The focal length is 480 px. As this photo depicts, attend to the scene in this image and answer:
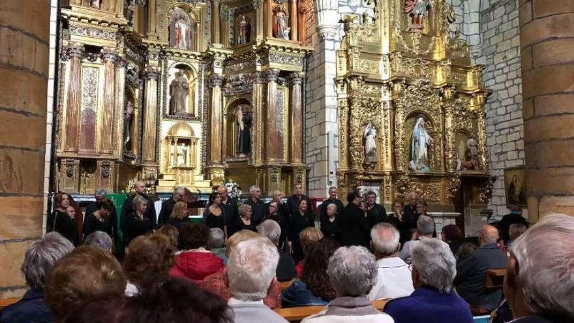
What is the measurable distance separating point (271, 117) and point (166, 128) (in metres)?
3.01

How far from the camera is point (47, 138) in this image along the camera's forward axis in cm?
803

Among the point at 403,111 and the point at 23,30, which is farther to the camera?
the point at 403,111

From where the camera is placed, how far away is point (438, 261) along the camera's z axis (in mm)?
2844

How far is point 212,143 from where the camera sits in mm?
13391

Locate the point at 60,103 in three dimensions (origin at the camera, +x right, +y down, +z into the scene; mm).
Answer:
(-4920, -1260, 10461)

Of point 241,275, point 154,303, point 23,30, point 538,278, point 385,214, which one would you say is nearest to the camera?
point 154,303

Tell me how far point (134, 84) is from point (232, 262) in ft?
34.9

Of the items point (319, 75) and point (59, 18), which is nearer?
point (59, 18)

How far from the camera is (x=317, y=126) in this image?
1251 cm

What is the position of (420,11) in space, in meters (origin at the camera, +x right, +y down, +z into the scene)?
(3.67, -4.13, 13.27)

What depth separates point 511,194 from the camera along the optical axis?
12.6m

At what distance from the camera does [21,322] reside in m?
2.37

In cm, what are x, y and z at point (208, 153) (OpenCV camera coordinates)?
(-221, -22, 1352)

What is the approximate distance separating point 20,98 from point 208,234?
1896mm

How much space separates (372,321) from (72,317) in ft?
5.82

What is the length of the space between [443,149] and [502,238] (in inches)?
204

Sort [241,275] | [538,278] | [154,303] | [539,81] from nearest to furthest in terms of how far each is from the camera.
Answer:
[154,303], [538,278], [241,275], [539,81]

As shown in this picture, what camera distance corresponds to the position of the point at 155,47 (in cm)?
1292

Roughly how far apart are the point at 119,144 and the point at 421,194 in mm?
7569

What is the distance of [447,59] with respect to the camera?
13.3 m

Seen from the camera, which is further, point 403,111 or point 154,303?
point 403,111

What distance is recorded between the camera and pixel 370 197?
8602mm
